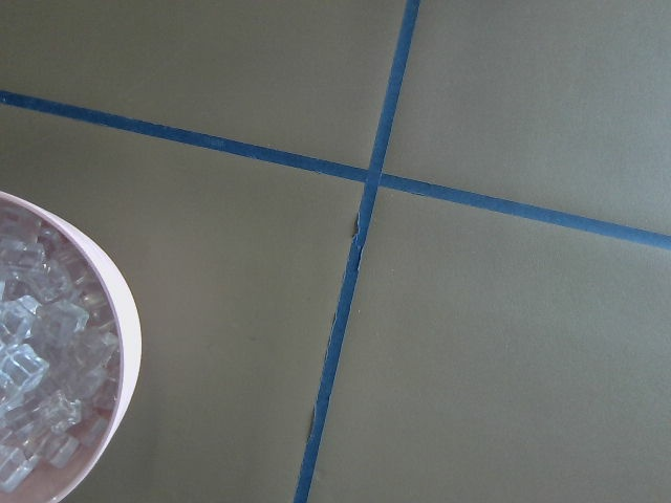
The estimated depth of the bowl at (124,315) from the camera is 29.4 cm.
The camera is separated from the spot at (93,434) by 31.5 cm.
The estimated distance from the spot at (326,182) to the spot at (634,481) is 32.8 cm.
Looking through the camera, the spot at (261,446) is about 37.1 cm away.
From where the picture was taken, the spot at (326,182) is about 36.8 cm away.
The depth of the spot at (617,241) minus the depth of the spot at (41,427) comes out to 5.1 cm.
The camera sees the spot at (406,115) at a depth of 36.7 cm.
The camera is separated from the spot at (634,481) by 36.8 cm.
